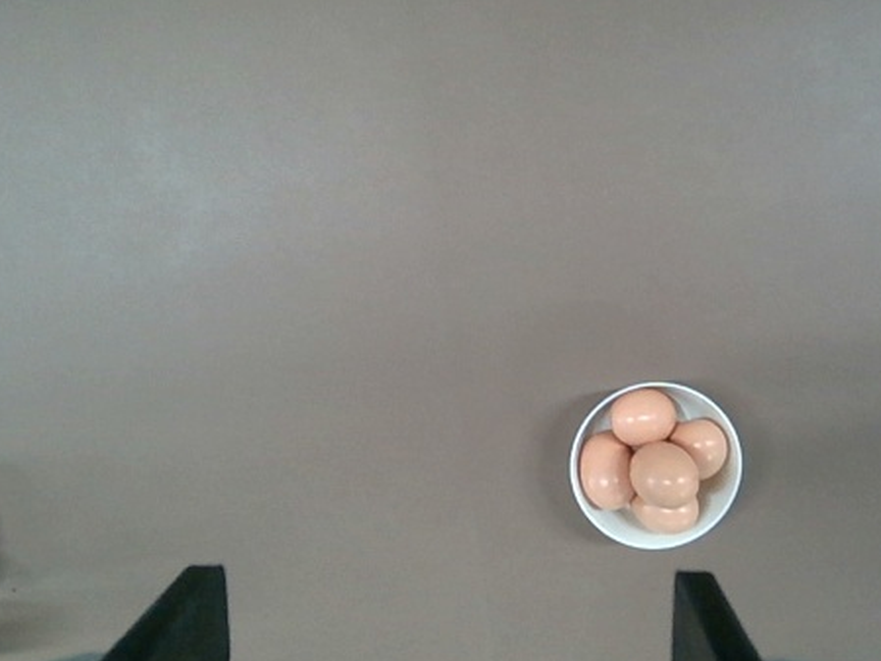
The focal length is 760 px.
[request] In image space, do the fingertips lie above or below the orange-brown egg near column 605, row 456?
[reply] In the photo, the fingertips are below the orange-brown egg near column 605, row 456.
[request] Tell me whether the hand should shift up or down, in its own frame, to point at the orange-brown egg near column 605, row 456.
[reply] Move down.
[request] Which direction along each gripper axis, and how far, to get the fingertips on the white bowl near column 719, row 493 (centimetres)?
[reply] Shift 16.4 centimeters right, 11.1 centimeters down and 35.9 centimeters forward.
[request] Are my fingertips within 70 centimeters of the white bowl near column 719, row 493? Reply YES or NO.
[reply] YES.
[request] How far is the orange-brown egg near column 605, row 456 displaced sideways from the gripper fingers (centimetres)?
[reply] About 8.2 centimeters right.
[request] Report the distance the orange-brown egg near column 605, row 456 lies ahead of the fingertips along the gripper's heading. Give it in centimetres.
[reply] Roughly 35.5 centimeters ahead of the tips.
